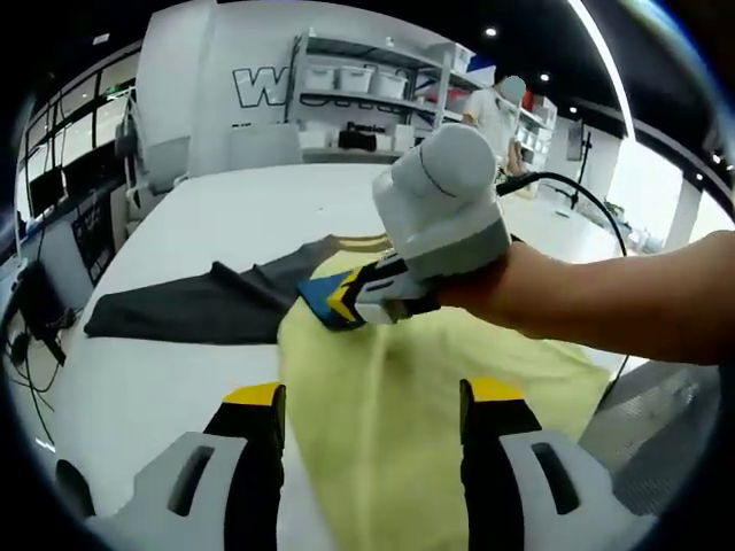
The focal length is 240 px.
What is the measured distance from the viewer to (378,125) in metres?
2.536

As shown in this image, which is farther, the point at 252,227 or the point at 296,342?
the point at 252,227

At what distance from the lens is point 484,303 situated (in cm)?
14.1

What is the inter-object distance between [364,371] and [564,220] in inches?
48.34

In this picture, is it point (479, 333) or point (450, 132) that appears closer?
point (450, 132)

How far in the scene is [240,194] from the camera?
22.61 inches

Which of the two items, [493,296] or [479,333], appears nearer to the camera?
[493,296]

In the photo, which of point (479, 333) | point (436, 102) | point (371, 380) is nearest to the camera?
point (371, 380)

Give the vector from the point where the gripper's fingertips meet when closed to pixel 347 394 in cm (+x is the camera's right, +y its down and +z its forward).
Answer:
(-1.9, 4.7, 5.8)

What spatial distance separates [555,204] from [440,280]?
1676 mm

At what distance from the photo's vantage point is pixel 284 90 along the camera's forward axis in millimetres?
1842

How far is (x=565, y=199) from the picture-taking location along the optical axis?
1541mm

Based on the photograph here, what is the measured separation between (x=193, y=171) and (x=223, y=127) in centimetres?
53.0

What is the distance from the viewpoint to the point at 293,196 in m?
0.577

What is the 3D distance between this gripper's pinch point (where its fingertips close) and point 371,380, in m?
0.083

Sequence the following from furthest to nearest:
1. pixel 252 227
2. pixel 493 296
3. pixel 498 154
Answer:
pixel 498 154 → pixel 252 227 → pixel 493 296

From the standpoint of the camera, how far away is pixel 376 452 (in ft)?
0.471

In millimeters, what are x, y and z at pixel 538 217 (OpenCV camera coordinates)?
(663, -233, 801)

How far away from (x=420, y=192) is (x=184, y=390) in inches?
9.60

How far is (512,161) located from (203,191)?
5.836ft

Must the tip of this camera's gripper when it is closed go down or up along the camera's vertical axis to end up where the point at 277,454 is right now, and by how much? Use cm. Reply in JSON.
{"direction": "down", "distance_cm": 1.8}

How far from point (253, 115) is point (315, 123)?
2.317 feet

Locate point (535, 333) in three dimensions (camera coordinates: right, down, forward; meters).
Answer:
(0.104, 0.037, 0.129)

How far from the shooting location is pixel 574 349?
0.777 ft

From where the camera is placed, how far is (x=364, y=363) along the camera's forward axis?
0.211 meters

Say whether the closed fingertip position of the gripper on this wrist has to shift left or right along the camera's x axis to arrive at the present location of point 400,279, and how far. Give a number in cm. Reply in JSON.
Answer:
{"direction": "right", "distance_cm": 2.2}

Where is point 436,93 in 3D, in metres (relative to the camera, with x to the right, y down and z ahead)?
(0.729, -2.081, 2.158)
